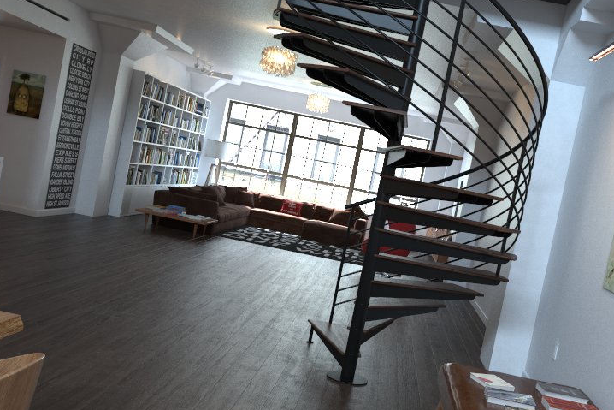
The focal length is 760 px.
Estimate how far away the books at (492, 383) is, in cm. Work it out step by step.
Edges: (471, 378), (512, 385)
Real span: about 23.7 cm
Span in pixels = sqrt((512 - 471)^2 + (385 - 378)^2) = 42 px
Depth = focal length * real span / span in pixels = 760 * 23.7 / 42 = 428.9 cm
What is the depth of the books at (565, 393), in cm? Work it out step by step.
Edges: (535, 386), (588, 397)
Real span: about 30.2 cm
Span in pixels = sqrt((588 - 535)^2 + (397 - 386)^2) = 54 px
Depth = focal length * real span / span in pixels = 760 * 30.2 / 54 = 425.0 cm
